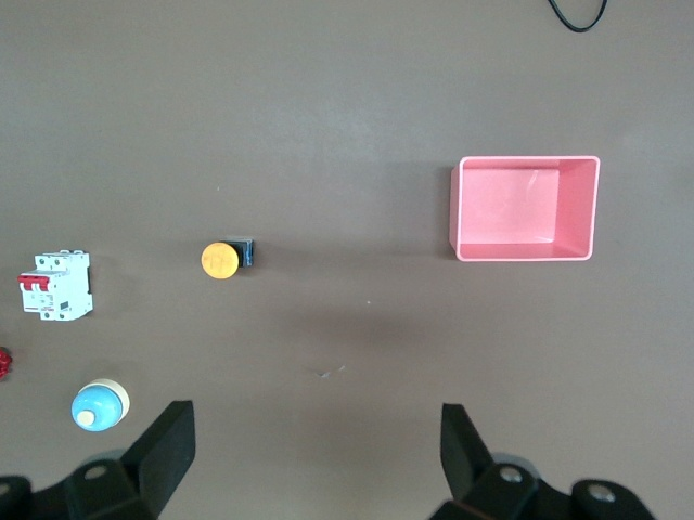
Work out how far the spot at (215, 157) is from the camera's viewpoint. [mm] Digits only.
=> 498
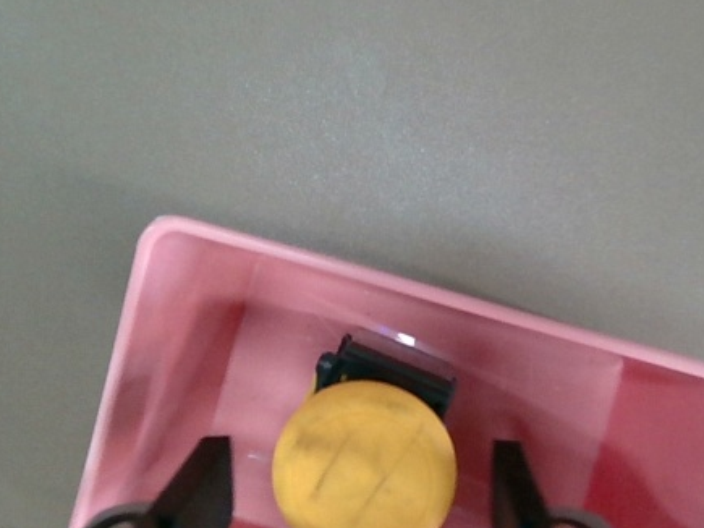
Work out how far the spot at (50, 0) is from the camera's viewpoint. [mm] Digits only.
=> 218
